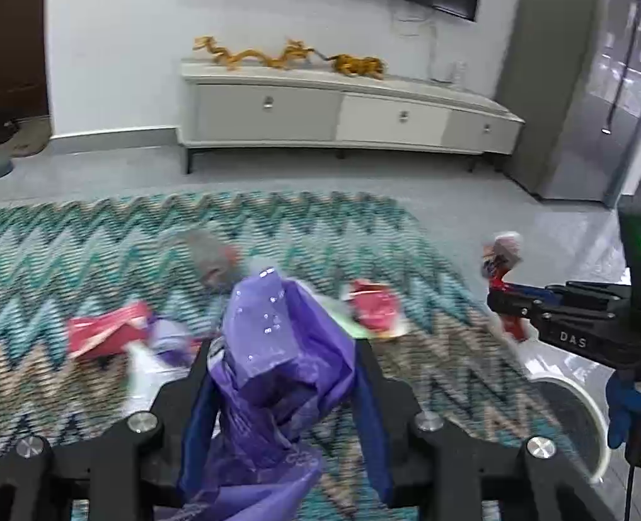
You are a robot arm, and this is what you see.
Looking at the purple bag at column 272, row 369 and the spot at column 516, row 374, what sits nearer the lens is the purple bag at column 272, row 369.
The vector from the zigzag rug at column 9, row 263 to the purple bag at column 272, row 369 has a length of 38.5 centimetres.
From the viewpoint of this photo, the spot at column 213, row 296 is 35.0 centimetres away.
Going straight from the spot at column 516, row 374 to the spot at column 163, row 431 covers 35.5 centimetres.
The zigzag rug at column 9, row 263 is at a depth of 31.5 centimetres.
